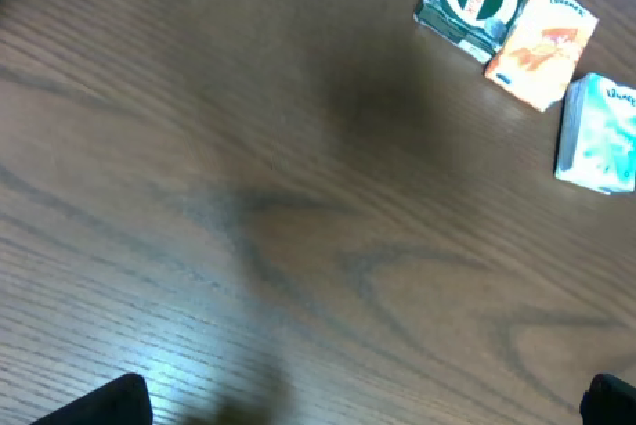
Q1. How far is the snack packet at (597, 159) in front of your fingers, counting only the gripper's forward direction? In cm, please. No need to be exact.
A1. Roughly 23 centimeters.

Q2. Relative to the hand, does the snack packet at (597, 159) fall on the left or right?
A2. From what I can see, right.

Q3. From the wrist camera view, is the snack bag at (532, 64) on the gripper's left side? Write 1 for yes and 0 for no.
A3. 0

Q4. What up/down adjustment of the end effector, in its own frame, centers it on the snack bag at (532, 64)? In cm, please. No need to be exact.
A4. Shift 5 centimeters up.

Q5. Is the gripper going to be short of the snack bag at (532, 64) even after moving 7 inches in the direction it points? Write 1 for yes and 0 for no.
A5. 1

